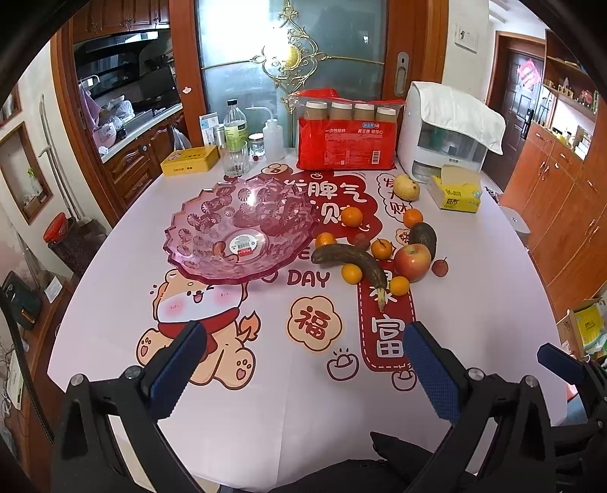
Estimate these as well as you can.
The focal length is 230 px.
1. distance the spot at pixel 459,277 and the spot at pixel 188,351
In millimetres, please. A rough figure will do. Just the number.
467
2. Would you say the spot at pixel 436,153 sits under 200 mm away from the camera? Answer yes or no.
no
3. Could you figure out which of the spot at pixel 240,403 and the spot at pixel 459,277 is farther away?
spot at pixel 459,277
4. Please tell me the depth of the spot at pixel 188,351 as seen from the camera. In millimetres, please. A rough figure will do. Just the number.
89
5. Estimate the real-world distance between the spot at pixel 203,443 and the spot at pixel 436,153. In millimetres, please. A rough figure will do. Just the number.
775
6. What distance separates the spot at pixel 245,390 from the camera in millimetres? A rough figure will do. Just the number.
271
